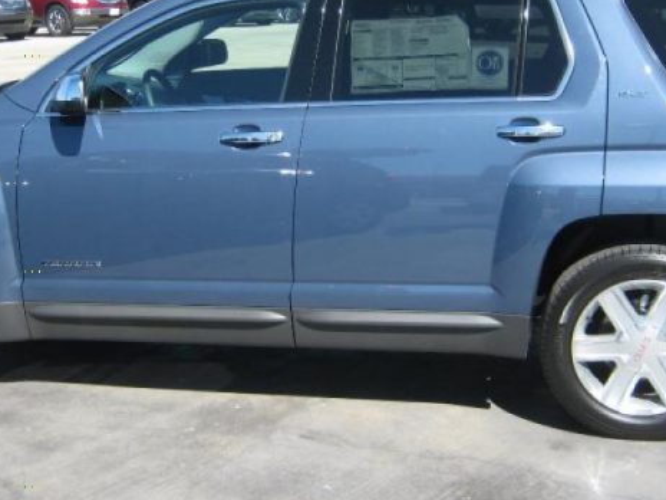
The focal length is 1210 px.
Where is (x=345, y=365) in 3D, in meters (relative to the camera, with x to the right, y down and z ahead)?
(0.06, 0.56, 5.90)

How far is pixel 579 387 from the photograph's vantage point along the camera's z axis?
16.0ft

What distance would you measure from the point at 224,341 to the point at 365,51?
52.6 inches

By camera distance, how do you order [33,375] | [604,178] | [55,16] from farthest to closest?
[55,16]
[33,375]
[604,178]

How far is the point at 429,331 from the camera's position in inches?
192

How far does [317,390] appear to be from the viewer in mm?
5543

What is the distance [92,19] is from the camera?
27751mm

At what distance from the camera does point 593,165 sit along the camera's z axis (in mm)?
4677

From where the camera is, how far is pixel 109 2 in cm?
2773

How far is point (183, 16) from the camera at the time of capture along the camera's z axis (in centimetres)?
509

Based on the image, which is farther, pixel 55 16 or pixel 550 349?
pixel 55 16

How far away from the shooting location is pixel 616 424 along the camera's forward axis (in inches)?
192

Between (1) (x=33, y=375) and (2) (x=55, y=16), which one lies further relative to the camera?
(2) (x=55, y=16)

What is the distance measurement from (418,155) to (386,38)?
0.55 m

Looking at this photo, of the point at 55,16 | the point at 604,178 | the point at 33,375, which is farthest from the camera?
the point at 55,16

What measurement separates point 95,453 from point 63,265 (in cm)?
82

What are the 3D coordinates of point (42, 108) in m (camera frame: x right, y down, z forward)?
(-1.23, -0.60, 5.10)

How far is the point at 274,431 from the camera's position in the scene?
5.01 meters

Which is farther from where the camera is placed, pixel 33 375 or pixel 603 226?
pixel 33 375

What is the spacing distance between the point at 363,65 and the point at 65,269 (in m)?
1.52

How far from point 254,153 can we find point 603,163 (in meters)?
1.37

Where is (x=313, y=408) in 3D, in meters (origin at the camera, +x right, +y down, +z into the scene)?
(-0.08, 0.69, 5.29)

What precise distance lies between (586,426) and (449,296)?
0.78m
